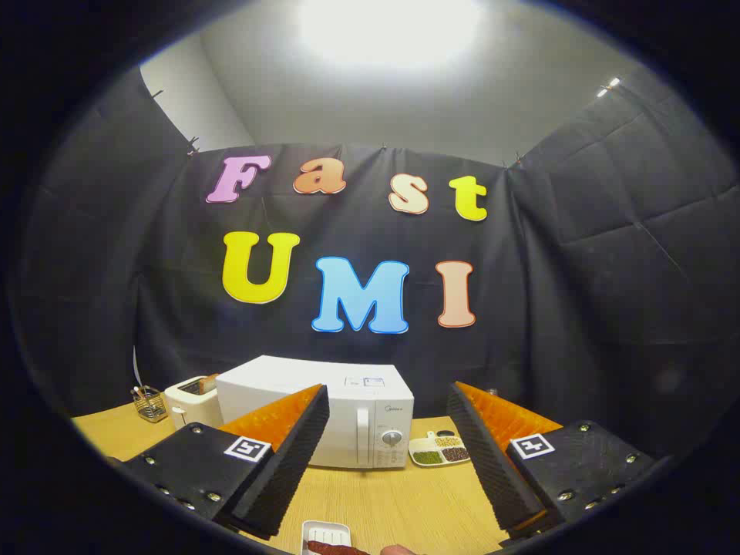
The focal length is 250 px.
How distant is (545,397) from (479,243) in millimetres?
761

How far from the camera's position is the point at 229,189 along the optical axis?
0.978 meters

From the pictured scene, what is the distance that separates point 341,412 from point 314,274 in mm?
630

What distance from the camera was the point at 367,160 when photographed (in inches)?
43.30

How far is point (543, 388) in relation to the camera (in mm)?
649

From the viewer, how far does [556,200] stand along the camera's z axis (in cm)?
74.9

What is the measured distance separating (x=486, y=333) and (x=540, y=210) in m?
0.627

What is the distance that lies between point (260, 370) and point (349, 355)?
42.3 centimetres

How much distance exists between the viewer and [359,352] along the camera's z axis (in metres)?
0.866

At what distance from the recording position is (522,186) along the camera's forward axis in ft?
3.172

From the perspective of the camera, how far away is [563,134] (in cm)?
66.3

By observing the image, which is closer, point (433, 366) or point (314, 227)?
point (433, 366)

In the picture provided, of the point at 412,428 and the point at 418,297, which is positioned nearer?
the point at 412,428

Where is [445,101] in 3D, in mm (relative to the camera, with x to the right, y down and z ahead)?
(663, -1949, 1758)

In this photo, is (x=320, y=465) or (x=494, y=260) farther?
(x=494, y=260)

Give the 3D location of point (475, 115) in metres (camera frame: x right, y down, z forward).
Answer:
(0.970, -1.834, 1.802)

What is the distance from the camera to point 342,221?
39.26 inches
